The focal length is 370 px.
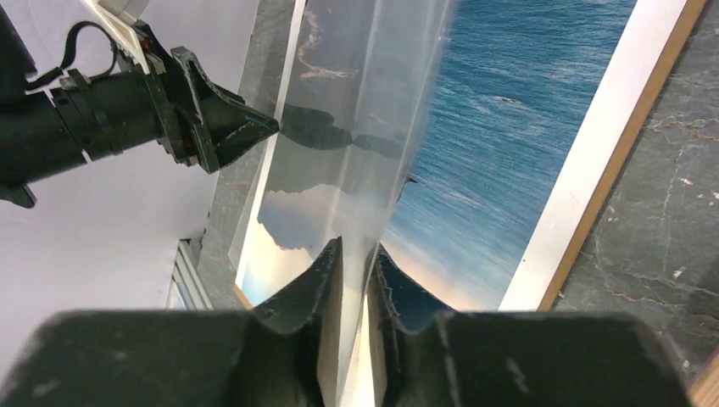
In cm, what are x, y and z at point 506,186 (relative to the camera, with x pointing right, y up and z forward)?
(7.8, 0.9, 19.1)

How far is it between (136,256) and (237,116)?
0.40m

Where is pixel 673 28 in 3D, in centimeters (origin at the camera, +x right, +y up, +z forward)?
(12.5, 7.0, 14.4)

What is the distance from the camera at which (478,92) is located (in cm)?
20.4

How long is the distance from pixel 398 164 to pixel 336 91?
94mm

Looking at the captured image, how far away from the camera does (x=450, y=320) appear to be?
0.03 metres

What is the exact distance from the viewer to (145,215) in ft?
1.82

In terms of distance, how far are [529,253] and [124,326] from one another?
0.18 m

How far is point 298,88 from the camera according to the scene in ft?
1.12

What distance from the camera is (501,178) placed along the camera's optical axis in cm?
19.3

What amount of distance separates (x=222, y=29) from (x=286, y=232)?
310 mm

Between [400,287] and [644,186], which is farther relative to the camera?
[644,186]

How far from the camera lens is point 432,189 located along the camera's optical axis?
22.6 centimetres

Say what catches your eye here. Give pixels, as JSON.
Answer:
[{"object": "tilted clear sheet", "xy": [373, 126]}]

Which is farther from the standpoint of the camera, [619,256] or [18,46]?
[18,46]

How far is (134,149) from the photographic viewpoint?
1.620 ft

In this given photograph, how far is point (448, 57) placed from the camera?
220 millimetres

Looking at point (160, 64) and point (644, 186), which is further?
point (160, 64)
